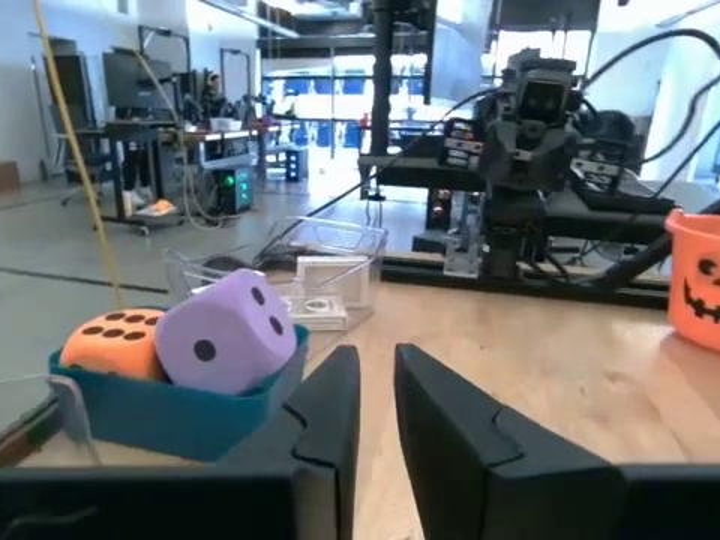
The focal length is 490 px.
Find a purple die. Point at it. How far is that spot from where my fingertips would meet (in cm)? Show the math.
Where the fingertips would meet: pixel (373, 360), depth ≈ 11.0 cm
Purple die: pixel (225, 338), depth ≈ 34.6 cm
Forward = object depth − fingertip depth = 34.6 − 11.0 = 23.6 cm
Right of the fingertips ≈ -8.3 cm
Down from the fingertips ≈ 2.6 cm
Total distance = √(forward² + right² + down²) = √(23.6² + (-8.3)² + 2.6²) = 25.2 cm
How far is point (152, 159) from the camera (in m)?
4.767
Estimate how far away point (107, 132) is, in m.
4.320
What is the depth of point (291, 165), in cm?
580.6
